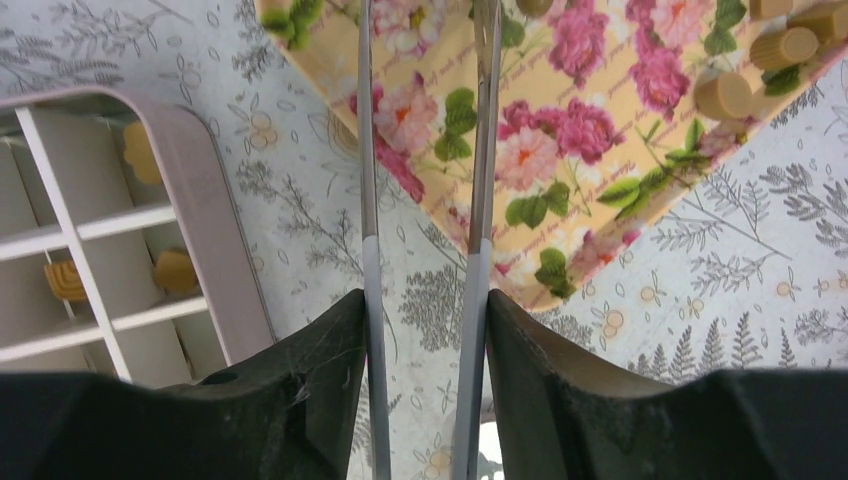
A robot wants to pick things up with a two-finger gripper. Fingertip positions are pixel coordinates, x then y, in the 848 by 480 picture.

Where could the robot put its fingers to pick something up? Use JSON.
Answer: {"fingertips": [[700, 136], [718, 56]]}

